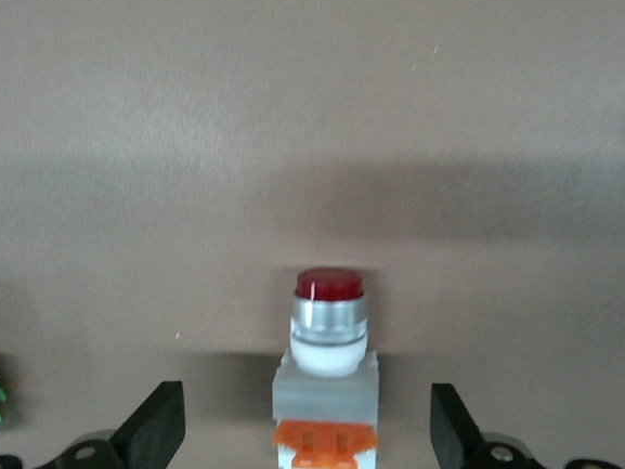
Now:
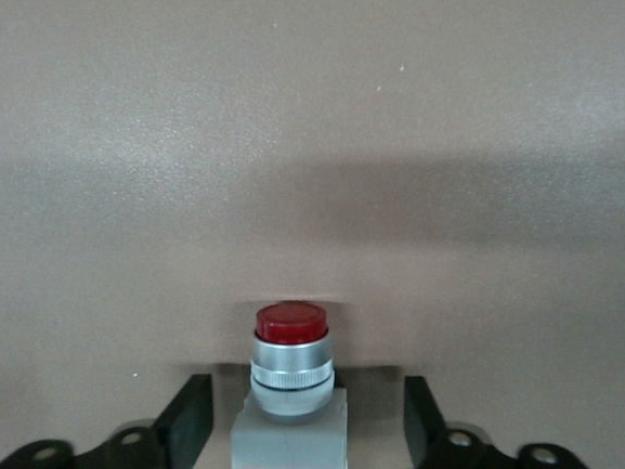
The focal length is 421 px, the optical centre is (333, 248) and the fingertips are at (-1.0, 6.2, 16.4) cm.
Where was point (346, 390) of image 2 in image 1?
[377, 354]
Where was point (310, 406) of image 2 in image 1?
[346, 361]
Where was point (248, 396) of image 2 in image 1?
[286, 355]
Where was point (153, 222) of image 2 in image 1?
[184, 214]
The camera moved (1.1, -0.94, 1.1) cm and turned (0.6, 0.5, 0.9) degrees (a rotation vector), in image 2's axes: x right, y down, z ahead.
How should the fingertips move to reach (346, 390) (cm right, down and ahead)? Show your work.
Same point in image 1: (377, 354)
Lens distortion: small
Corrected for the turn = (377, 354) rotated by (-0.6, -0.5, -0.9) degrees = (375, 358)
Disparity in y = 358 - 390 = -32 px
Pixels from centre = 358 - 248 = 110 px
Depth = (focal length * move down - pixels from centre * move ahead) / disparity = (421 * (-0.94) - 110 * 1.1) / (-32) = (-395.74 - 121) / (-32) = -516.74 / (-32) = 16.1 cm
Right of the camera = (x - centre x) * depth / focal length = (346 - 333) * 16.1 / 421 = 0.5 cm
Down from the camera = (y - centre y) * depth / focal length = (390 - 248) * 16.1 / 421 = 5.4 cm
Offset = (right, down, depth) - fingertips = (0.5, 5.4, 16.1) - (-1.0, 6.2, 16.4) = (1.5, -0.8, -0.3) cm
Would closing now pinch that exact spot? yes
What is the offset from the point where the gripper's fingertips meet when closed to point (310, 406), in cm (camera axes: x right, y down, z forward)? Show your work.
Same point in image 1: (346, 361)
Lens distortion: small
Corrected for the turn = (346, 361) rotated by (-0.6, -0.5, -0.9) degrees = (344, 366)
Disparity in y = 366 - 406 = -40 px
Pixels from centre = 366 - 248 = 118 px
Depth = (focal length * move down - pixels from centre * move ahead) / disparity = (421 * (-0.94) - 118 * 1.1) / (-40) = (-395.74 - 129.8) / (-40) = -525.54 / (-40) = 13.1 cm
Right of the camera = (x - centre x) * depth / focal length = (310 - 333) * 13.1 / 421 = -0.7 cm
Down from the camera = (y - centre y) * depth / focal length = (406 - 248) * 13.1 / 421 = 4.9 cm
Offset = (right, down, depth) - fingertips = (-0.7, 4.9, 13.1) - (-1.0, 6.2, 16.4) = (0.3, -1.3, -3.3) cm
Would closing now pinch that exact spot? maybe
